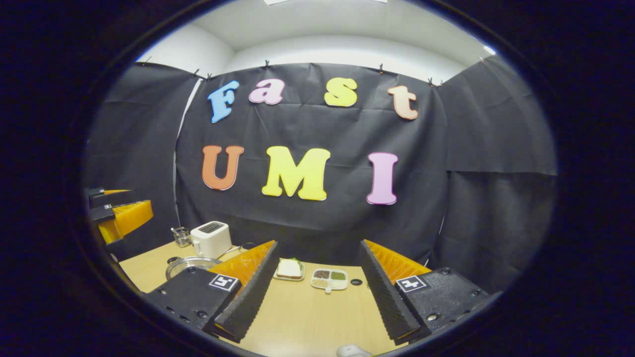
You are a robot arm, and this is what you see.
Estimate how far from the lens the surface at (x=333, y=196) is.
1) 33.1 inches
2) 22.4 inches

1) 33.1 inches

How far is it from the surface at (x=194, y=176) over to the surface at (x=294, y=162)?
1) 9.1 inches
2) 18.8 inches
3) 13.1 inches
4) 27.0 inches

4) 27.0 inches

Say how far the compartment tray seen at (x=329, y=278) is from the white toaster seen at (x=211, y=239).
1) 22.6 inches
2) 36.6 inches

1) 22.6 inches

Distance from the surface at (x=333, y=196) to the sandwich plate seen at (x=289, y=269)?
1) 55.0 inches
2) 38.4 inches
3) 18.7 inches
4) 26.8 inches

3) 18.7 inches

Of the two, the compartment tray seen at (x=329, y=278) and the surface at (x=194, y=176), which one is farther back?
1) the compartment tray seen at (x=329, y=278)
2) the surface at (x=194, y=176)

2) the surface at (x=194, y=176)

For the log: distance between the surface at (x=248, y=150) and the surface at (x=327, y=110)?
1) 13.2 inches
2) 20.5 inches
3) 31.9 inches

2) 20.5 inches

